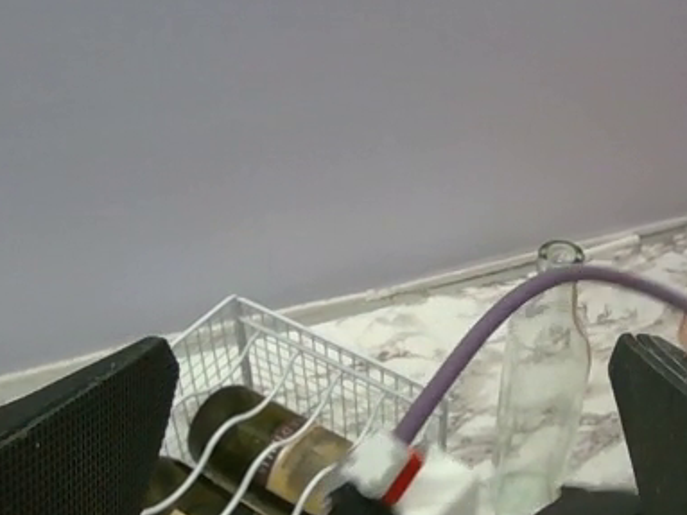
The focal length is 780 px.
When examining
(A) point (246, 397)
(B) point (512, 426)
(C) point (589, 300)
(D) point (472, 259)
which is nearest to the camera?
(B) point (512, 426)

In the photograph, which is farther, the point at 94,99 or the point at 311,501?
the point at 94,99

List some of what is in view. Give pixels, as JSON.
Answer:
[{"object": "rack", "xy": [275, 343]}]

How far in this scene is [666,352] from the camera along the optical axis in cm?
12.5

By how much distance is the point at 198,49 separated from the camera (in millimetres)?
666

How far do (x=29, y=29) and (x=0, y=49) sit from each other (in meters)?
0.027

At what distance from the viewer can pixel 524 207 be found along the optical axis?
0.880 meters

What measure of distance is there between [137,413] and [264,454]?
0.433m

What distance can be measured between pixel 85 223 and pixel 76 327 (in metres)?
0.119

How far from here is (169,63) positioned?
66.6 cm

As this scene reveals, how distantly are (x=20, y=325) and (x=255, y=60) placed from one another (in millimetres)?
338

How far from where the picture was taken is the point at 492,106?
0.787m

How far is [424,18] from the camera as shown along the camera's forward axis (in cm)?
70.9

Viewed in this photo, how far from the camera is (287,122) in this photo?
28.70 inches

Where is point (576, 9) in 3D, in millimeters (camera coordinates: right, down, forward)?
(233, -247, 752)

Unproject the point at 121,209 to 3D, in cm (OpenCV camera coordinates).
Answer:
(-19.9, -4.4, 73.0)

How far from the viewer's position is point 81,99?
66.3 cm

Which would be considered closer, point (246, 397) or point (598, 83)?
point (246, 397)
